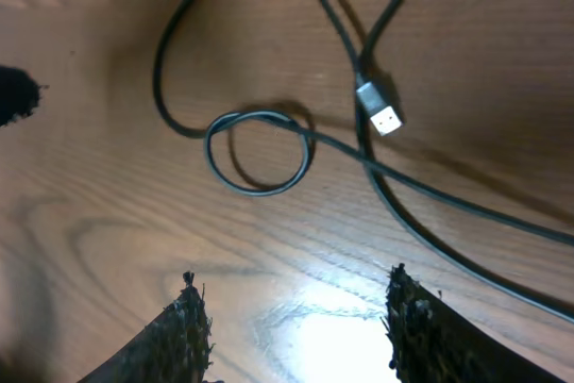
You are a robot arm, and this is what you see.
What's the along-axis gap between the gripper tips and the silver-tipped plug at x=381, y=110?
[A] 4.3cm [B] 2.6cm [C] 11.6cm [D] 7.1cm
[C] 11.6cm
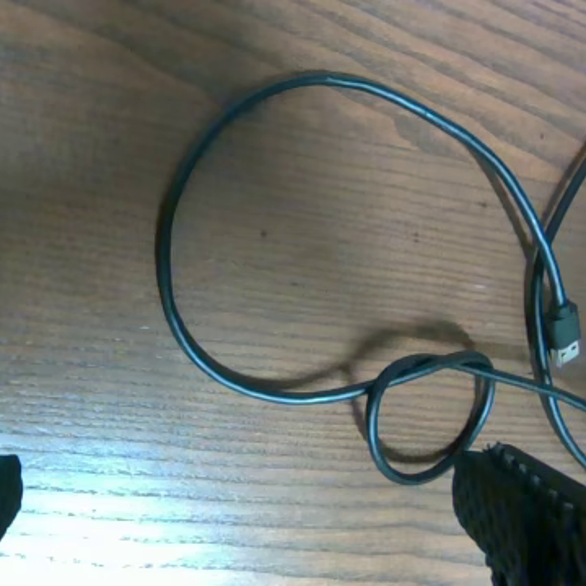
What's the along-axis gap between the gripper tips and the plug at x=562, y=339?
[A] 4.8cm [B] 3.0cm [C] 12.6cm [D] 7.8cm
[C] 12.6cm
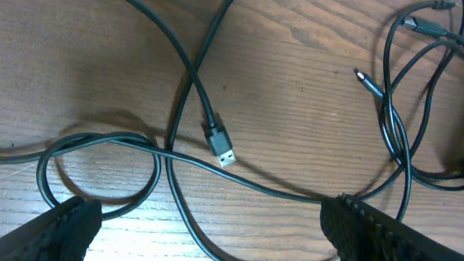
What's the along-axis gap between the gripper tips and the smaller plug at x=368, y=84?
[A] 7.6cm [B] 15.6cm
[B] 15.6cm
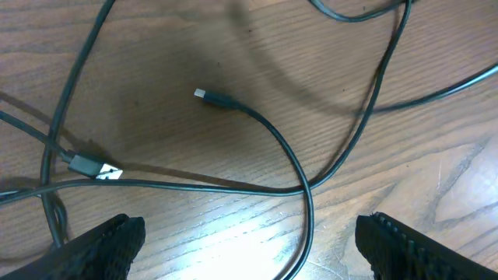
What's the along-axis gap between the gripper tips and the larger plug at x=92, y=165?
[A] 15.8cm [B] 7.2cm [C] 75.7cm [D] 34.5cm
[B] 7.2cm
